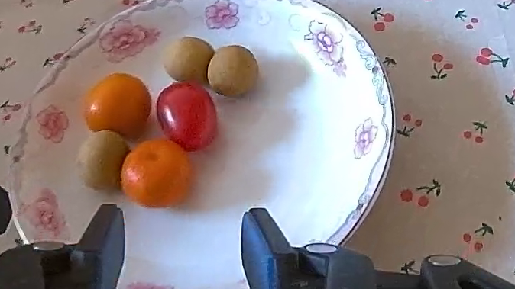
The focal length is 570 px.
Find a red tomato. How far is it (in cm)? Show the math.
Location: (187, 116)
Edges: (182, 82), (191, 152)
Size in pixels = sqrt((191 - 182)**2 + (152 - 82)**2) = 71 px
Real size ~ 3.4 cm
Distance = focal length * real size / size in pixels = 570 * 3.4 / 71 = 27.3 cm
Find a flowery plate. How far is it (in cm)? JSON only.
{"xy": [359, 169], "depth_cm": 23.1}
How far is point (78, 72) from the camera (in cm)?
31.1
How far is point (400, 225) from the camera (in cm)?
23.3
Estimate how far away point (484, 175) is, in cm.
23.4
